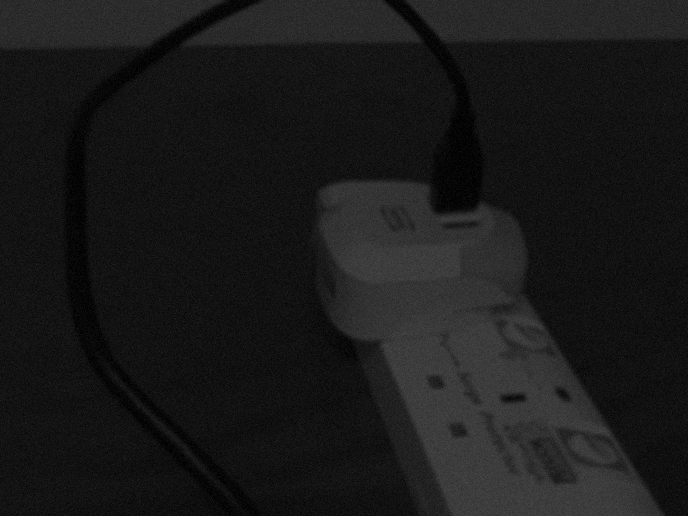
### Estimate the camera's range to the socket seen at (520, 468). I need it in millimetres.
The socket seen at (520, 468) has a depth from the camera of 312 millimetres.

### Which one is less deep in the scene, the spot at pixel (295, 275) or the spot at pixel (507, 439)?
Comparing the spot at pixel (295, 275) with the spot at pixel (507, 439), the nearer to the camera is the spot at pixel (507, 439).

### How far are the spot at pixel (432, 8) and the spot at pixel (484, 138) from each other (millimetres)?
A string stretched from the spot at pixel (432, 8) to the spot at pixel (484, 138) would measure 125 millimetres.

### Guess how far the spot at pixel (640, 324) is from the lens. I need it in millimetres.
Looking through the camera, the spot at pixel (640, 324) is about 422 millimetres away.

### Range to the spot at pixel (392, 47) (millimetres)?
The distance between the lens and the spot at pixel (392, 47) is 635 millimetres.

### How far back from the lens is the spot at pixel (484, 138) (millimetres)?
Looking through the camera, the spot at pixel (484, 138) is about 546 millimetres away.

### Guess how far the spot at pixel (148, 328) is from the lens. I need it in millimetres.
From where the picture was taken, the spot at pixel (148, 328) is about 389 millimetres away.

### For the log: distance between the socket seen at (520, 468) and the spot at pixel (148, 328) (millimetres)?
From the socket seen at (520, 468) to the spot at pixel (148, 328) it is 149 millimetres.

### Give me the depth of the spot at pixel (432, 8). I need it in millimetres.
From the lens, the spot at pixel (432, 8) is about 633 millimetres away.

